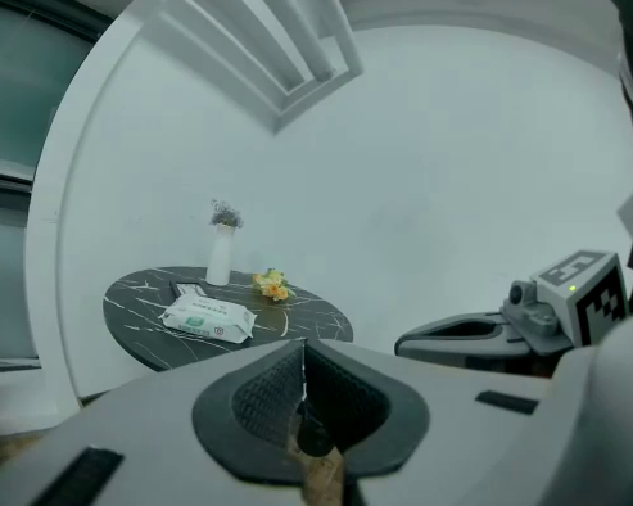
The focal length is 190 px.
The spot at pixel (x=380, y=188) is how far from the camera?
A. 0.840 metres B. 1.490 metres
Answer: A
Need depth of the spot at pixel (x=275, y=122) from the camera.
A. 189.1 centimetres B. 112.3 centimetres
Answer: B
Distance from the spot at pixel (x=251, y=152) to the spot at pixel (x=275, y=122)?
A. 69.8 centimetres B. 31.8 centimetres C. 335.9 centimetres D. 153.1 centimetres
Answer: B
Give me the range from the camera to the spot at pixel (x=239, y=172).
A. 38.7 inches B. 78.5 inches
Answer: A
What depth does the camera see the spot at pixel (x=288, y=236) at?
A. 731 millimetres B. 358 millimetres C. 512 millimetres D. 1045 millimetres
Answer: D
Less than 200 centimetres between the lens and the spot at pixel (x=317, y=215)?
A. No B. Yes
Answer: B
